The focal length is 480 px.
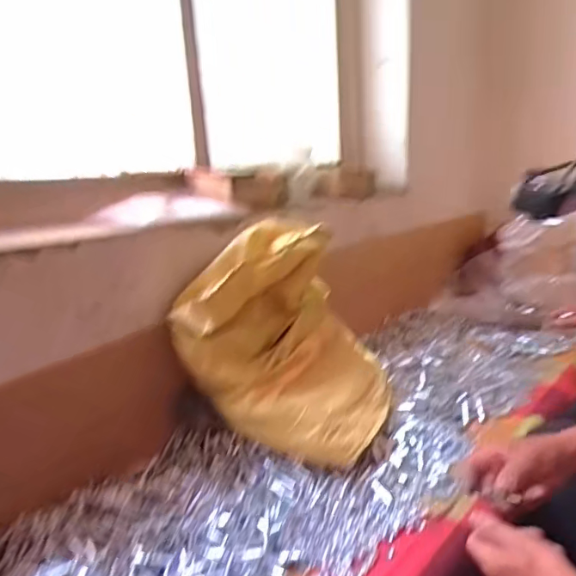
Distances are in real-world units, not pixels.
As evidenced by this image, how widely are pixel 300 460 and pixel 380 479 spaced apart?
131 millimetres

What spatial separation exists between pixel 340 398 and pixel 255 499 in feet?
0.72

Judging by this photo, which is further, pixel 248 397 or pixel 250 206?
pixel 250 206

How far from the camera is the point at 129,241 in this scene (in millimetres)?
727

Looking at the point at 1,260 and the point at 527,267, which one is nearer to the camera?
the point at 1,260

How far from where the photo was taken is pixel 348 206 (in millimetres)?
1381

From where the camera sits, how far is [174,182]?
1.11 m

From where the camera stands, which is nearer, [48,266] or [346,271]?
[48,266]

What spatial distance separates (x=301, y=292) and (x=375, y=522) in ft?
1.41

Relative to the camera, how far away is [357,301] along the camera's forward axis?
152.9 centimetres

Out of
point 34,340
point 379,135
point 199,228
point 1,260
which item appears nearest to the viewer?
point 1,260

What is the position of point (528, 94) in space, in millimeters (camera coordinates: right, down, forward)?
(923, -741, 1851)

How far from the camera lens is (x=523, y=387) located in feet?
3.58

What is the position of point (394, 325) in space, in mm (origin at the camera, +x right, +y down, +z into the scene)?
(328, 116, 1491)

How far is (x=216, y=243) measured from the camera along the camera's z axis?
878 millimetres

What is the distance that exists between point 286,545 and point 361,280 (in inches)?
37.83

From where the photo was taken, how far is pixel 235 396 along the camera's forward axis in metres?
0.77

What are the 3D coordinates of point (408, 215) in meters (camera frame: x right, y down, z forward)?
(0.376, -0.226, 1.499)

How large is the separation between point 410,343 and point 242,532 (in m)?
0.84

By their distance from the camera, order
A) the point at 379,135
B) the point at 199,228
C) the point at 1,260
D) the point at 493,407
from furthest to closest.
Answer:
the point at 379,135, the point at 493,407, the point at 199,228, the point at 1,260

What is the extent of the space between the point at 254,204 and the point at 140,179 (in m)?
0.26

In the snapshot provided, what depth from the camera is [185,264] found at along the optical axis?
82.6 cm

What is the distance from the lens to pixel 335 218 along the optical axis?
1367mm
